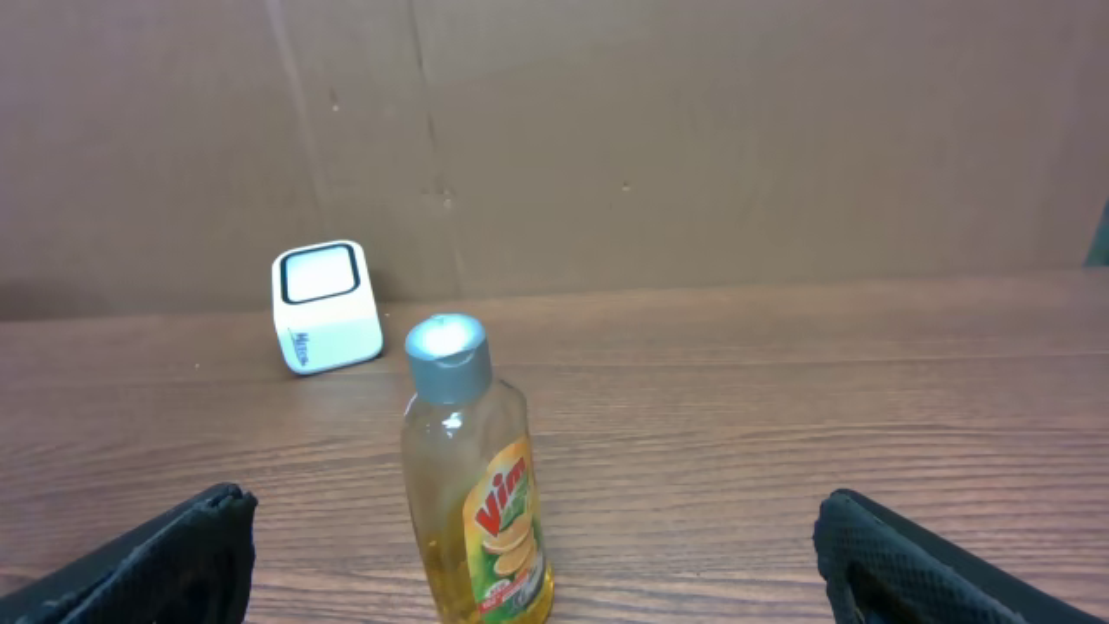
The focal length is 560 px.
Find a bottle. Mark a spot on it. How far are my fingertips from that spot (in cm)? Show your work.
Where the fingertips would meet: pixel (548, 516), depth ≈ 9.5 cm
Bottle: pixel (472, 487), depth ≈ 22.0 cm
Ahead = object depth - fingertip depth = 22.0 - 9.5 = 12.5 cm
Right of the fingertips ≈ -3.0 cm
Down from the fingertips ≈ 3.5 cm
Distance = √(ahead² + right² + down²) = √(12.5² + (-3.0)² + 3.5²) = 13.3 cm
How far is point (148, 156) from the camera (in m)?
0.628
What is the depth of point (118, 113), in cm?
60.9
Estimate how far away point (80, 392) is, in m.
0.541
